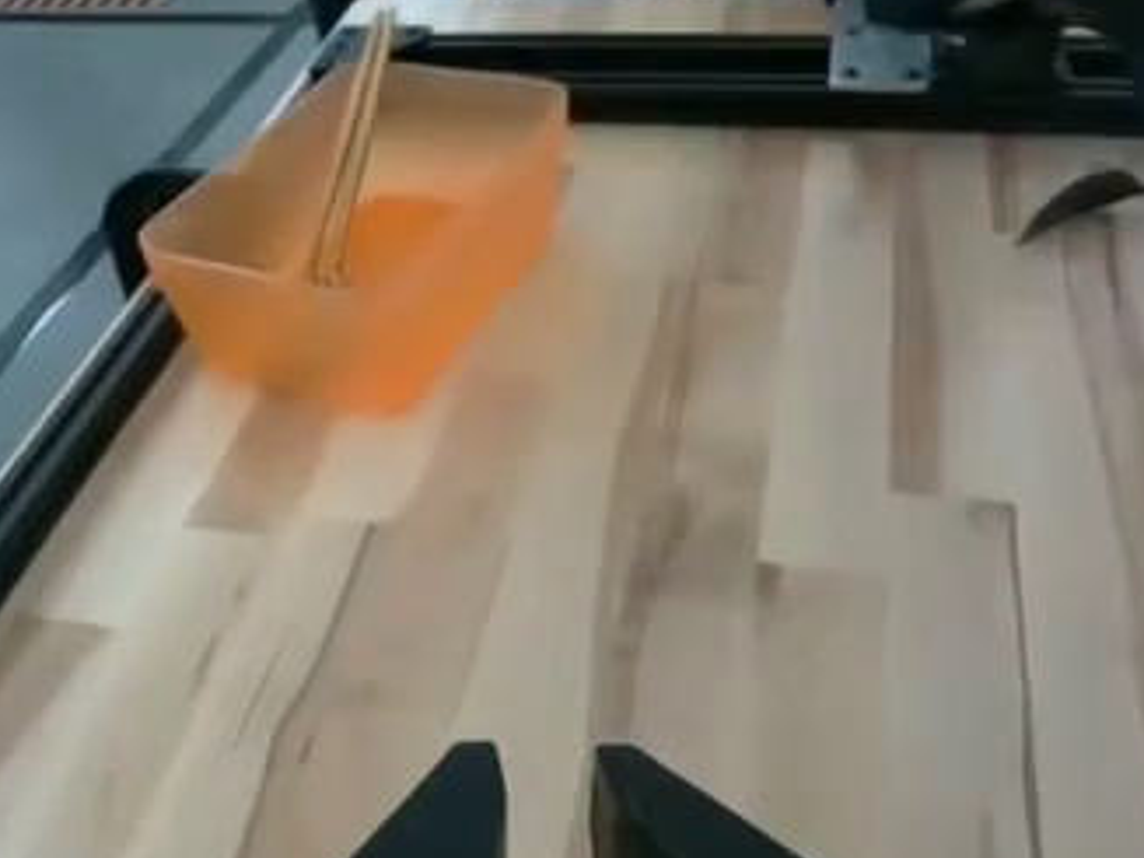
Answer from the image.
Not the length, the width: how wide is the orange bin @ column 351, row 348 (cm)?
21 centimeters, roughly.
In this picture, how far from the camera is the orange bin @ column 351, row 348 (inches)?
Its depth is about 18 inches.
